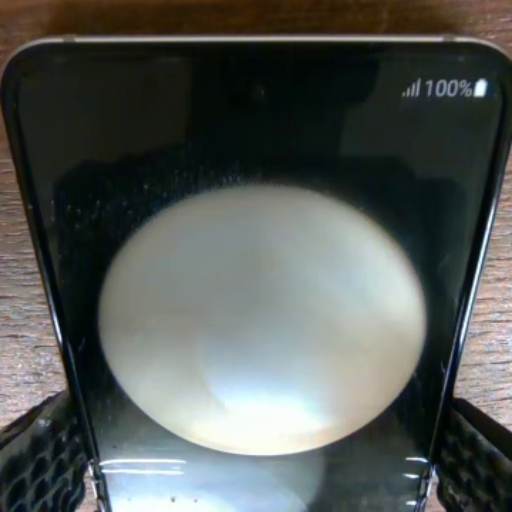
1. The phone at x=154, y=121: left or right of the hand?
left
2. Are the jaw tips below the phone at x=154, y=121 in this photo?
yes
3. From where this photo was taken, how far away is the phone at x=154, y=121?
about 6.5cm
